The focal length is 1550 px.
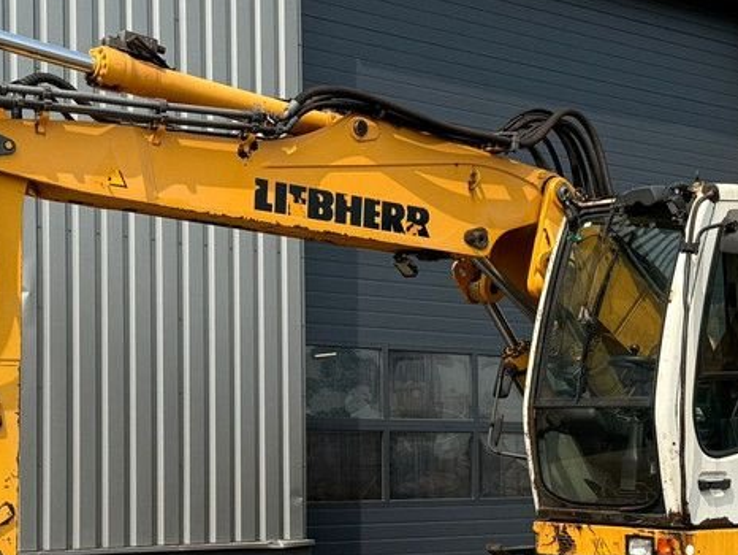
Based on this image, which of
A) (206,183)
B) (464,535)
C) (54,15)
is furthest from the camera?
(464,535)

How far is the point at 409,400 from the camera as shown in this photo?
13.7 meters

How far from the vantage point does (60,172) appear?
740 cm

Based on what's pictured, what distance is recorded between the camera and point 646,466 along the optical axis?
814 cm

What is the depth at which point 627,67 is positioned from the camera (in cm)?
1575

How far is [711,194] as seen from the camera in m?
8.31

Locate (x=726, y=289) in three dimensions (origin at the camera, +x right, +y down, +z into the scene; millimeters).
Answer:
(1925, 62, 8283)

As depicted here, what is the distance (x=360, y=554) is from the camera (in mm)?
13158

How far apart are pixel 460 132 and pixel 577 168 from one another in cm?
103

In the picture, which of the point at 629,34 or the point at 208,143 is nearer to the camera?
the point at 208,143

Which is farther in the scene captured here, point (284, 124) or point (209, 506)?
point (209, 506)

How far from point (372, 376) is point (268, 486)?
1.72 metres

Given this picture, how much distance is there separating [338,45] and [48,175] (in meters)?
6.49

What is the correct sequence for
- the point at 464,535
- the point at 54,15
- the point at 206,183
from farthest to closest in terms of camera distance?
the point at 464,535 → the point at 54,15 → the point at 206,183

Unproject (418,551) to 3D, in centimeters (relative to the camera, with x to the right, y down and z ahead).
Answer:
(44, 242, 1357)

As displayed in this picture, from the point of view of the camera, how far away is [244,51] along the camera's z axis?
12.5 m

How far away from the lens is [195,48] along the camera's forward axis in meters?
12.3

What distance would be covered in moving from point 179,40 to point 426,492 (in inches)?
176

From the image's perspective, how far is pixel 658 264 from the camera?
8374mm

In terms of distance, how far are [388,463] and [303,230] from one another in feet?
18.5

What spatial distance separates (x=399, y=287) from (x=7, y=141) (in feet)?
22.4

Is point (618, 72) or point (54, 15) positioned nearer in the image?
point (54, 15)

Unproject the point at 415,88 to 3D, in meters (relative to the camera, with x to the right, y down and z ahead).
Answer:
(0.42, -1.68, 13.98)
